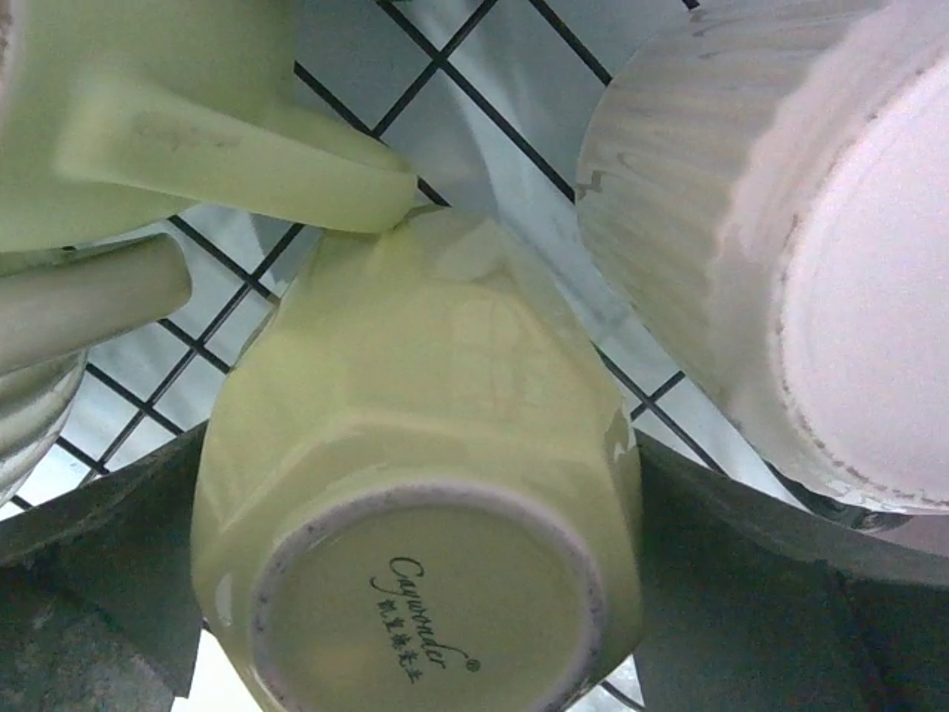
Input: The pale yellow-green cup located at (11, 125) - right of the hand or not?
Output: no
